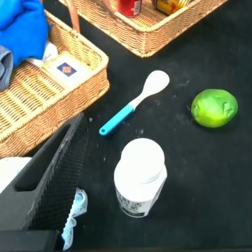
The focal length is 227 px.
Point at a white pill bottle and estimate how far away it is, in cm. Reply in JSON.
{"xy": [139, 174], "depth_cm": 20.3}
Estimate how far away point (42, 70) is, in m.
0.406
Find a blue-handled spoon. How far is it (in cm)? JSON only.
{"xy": [136, 101], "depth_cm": 41.3}
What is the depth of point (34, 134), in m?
0.338
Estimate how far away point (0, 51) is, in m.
0.378
